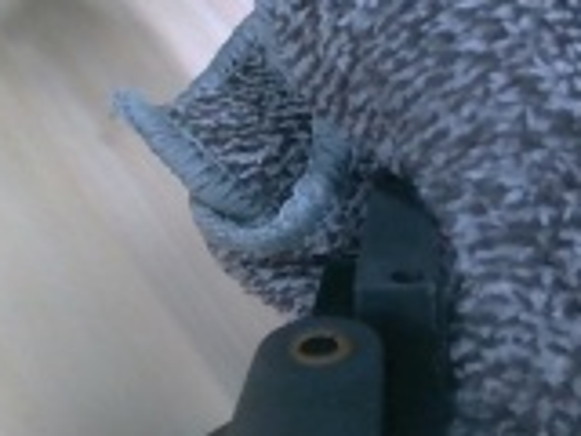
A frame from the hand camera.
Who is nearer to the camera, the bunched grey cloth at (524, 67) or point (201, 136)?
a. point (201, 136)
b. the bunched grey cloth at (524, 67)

b.

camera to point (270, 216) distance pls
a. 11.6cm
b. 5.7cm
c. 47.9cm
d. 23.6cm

a.

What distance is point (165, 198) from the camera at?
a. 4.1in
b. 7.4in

b.

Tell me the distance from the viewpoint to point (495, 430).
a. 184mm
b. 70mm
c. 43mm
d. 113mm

b.

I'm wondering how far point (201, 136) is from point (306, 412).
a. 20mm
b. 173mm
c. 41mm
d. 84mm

d.

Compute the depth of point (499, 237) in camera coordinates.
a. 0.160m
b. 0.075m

b.

